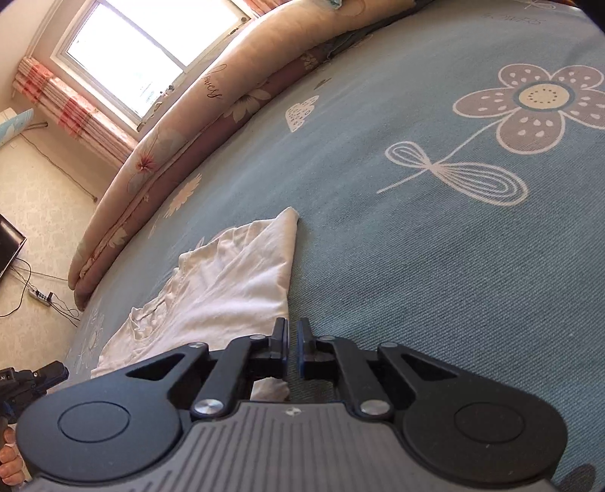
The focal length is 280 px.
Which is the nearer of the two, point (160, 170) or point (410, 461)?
point (410, 461)

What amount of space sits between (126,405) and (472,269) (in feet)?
0.470

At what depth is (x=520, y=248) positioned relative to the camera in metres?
0.101

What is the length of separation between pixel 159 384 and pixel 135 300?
0.484 m

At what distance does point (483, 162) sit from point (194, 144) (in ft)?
2.552

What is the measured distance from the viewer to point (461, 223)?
0.431ft

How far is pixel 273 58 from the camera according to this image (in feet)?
1.865

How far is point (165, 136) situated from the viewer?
0.707m

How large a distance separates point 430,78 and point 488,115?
118mm

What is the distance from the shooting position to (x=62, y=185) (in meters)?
1.876

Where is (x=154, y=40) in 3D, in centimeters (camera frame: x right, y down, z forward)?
(-115.2, -183.9, 160.8)

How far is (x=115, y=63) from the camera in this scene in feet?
5.551

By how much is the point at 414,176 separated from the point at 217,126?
69.5 cm

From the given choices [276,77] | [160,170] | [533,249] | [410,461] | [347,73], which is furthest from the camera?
[160,170]

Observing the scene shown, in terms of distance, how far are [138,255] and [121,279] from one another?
0.104 meters

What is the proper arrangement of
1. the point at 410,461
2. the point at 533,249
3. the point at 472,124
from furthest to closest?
the point at 472,124
the point at 533,249
the point at 410,461

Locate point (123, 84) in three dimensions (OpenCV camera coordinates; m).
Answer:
(-1.539, -1.598, 1.863)

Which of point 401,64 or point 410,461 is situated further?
point 401,64

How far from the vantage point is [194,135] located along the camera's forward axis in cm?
72.3

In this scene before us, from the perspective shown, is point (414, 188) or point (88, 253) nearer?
point (414, 188)

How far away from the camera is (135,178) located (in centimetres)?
79.4

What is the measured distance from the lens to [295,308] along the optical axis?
181 mm

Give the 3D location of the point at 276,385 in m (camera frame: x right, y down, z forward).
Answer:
(-0.008, 0.064, 0.135)
